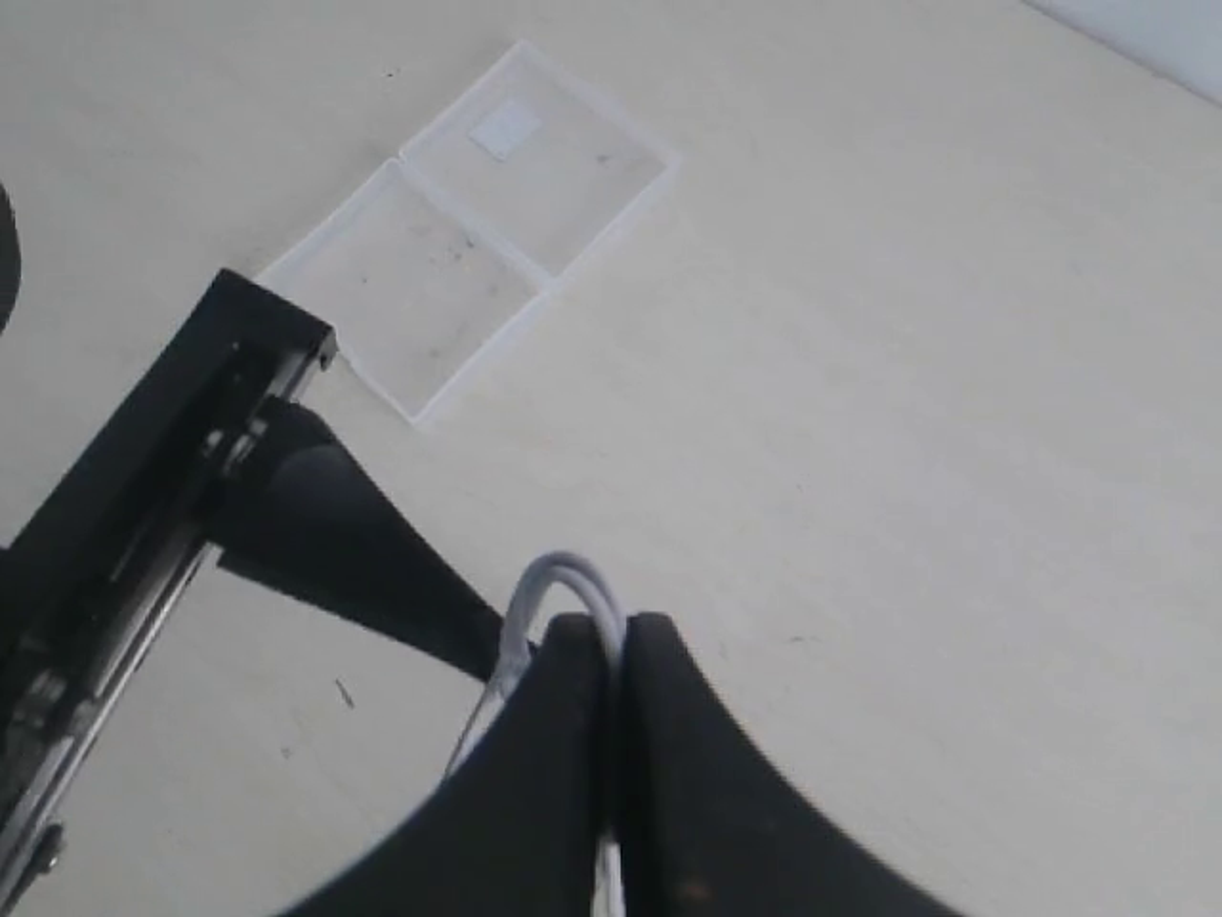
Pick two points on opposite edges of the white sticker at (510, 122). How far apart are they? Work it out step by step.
Real size ≈ 3.3 cm
Edge pixels: (485, 148), (525, 108)
Apparent size = √((525 - 485)² + (148 - 108)²) = 57 px
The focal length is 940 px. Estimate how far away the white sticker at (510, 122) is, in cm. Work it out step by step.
Distance from the camera = focal length × real size / apparent size = 940 × 3.3 / 57 = 54.4 cm
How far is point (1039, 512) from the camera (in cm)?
43.1
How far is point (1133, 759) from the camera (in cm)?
39.4
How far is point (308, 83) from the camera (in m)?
0.536
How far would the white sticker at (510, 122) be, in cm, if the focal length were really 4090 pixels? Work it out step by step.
Distance from the camera = focal length × real size / apparent size = 4090 × 3.3 / 57 = 236.8 cm
